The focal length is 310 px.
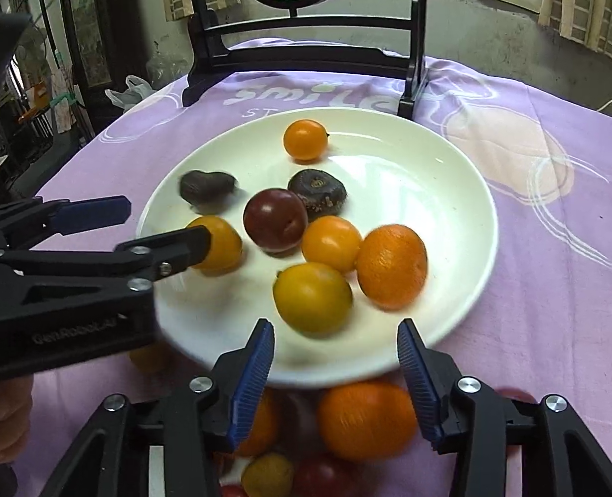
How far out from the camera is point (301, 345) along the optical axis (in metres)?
0.16

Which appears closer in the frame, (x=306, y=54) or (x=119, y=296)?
(x=119, y=296)

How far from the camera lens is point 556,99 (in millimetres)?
308

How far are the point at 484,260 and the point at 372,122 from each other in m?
0.17

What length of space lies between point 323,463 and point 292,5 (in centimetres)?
46.6

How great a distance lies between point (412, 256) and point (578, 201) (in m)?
0.21

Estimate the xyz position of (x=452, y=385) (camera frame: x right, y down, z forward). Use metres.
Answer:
(0.041, 0.039, 0.074)

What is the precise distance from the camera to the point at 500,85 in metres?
0.34

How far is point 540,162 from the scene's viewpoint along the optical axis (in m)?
0.23

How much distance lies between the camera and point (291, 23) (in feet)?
1.11

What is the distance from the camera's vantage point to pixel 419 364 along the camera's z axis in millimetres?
87

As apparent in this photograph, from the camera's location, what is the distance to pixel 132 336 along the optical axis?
8.6 cm

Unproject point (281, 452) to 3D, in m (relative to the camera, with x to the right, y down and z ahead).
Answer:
(-0.014, 0.100, 0.128)

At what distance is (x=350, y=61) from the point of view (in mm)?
354

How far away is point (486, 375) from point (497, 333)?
2.9cm

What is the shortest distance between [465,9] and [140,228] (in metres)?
0.99

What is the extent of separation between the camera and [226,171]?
27.2 centimetres

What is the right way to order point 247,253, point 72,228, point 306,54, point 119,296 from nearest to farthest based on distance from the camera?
point 119,296, point 72,228, point 247,253, point 306,54

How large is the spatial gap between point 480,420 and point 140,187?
1.113ft

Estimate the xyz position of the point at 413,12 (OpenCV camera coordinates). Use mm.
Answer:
(114, -269, 257)

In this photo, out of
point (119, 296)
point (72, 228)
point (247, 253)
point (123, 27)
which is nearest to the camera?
point (119, 296)

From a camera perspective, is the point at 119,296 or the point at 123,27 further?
the point at 123,27

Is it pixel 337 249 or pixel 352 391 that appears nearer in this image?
pixel 352 391
